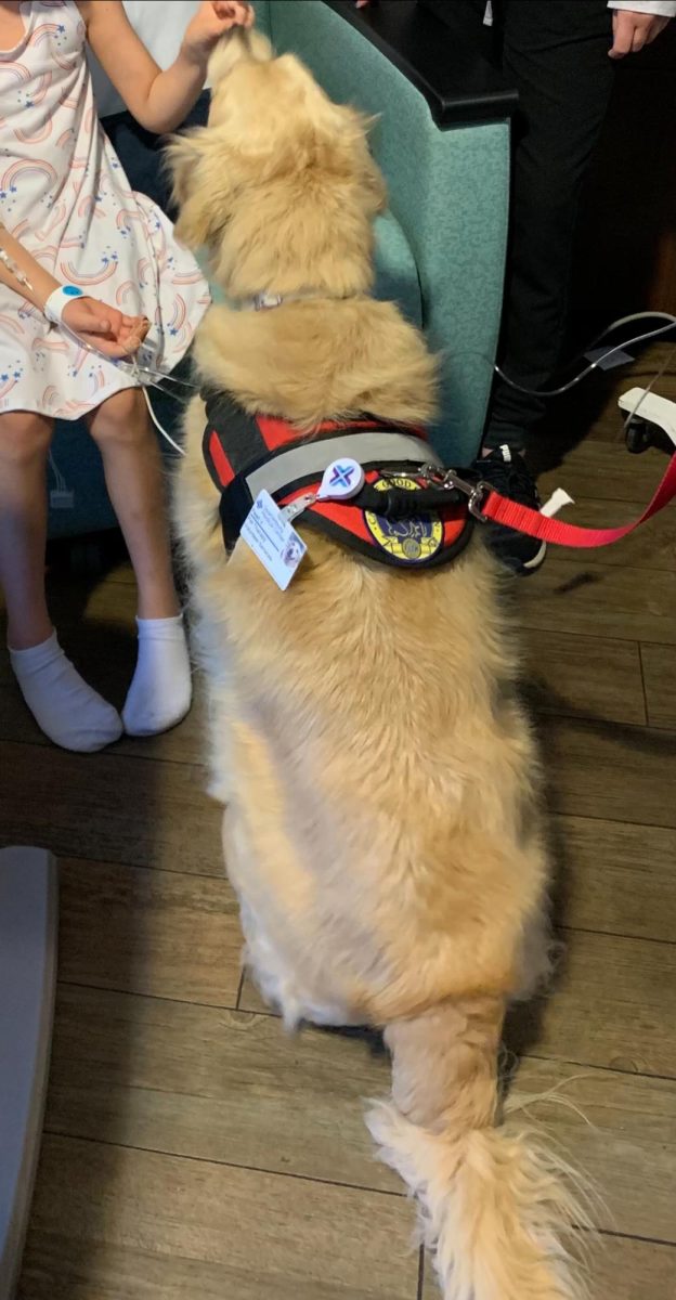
**Question:** quick q: the service dog harness @ (x=303, y=468) farther from cam than the dark shoe @ (x=518, y=490)?
**Answer:** Nope.

**Question:** I'm trying to figure out if the spot at (x=365, y=733) or the white sock @ (x=158, y=677) is closer to the camera. Which?
**Answer:** The spot at (x=365, y=733).

**Question:** What distance is the spot at (x=618, y=236) from the camera at?
**Answer:** ~1877 mm.

**Question:** Next, the distance between the service dog harness @ (x=303, y=468) and the spot at (x=4, y=1082).
**Answer:** ~602 mm.

**Question:** Would you say the spot at (x=449, y=1012) sits under 1200 mm away from the camera?
**Answer:** Yep.

